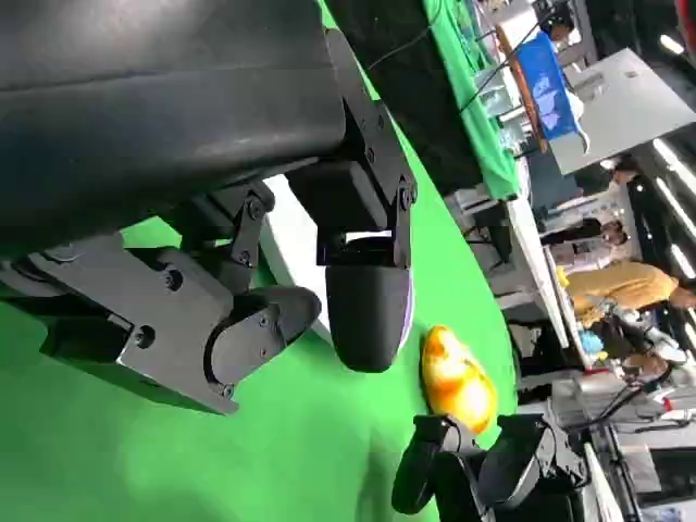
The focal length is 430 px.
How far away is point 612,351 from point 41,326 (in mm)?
3242

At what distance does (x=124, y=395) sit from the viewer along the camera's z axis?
0.155 meters

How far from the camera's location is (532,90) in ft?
3.329

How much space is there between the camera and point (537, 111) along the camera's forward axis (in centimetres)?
102.9

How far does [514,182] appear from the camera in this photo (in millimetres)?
1051

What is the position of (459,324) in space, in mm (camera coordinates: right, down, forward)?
(138, 82, 563)

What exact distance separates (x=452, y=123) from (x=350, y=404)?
0.831 metres

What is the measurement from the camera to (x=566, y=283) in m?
2.621

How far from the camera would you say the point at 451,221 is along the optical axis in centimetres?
72.9

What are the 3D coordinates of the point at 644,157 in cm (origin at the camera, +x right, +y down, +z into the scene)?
(352.5, -128.7, 514.3)

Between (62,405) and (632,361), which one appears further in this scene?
(632,361)

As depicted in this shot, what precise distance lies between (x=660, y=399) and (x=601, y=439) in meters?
0.477

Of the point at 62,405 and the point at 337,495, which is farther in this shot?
the point at 337,495

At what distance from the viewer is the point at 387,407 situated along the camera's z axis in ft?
1.069

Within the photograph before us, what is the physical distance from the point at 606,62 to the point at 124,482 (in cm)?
190.8

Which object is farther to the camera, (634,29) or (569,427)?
(634,29)

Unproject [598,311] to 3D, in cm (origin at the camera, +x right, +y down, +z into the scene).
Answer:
(143.8, 28.9, 249.9)

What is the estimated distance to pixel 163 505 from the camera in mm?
154

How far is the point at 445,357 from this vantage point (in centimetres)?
38.9

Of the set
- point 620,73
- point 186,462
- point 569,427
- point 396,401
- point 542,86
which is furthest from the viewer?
point 569,427

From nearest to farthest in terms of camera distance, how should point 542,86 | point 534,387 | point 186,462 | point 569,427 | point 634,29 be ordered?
point 186,462
point 542,86
point 569,427
point 534,387
point 634,29

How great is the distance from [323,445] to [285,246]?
4.59 inches

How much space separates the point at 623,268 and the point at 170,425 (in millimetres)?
2890
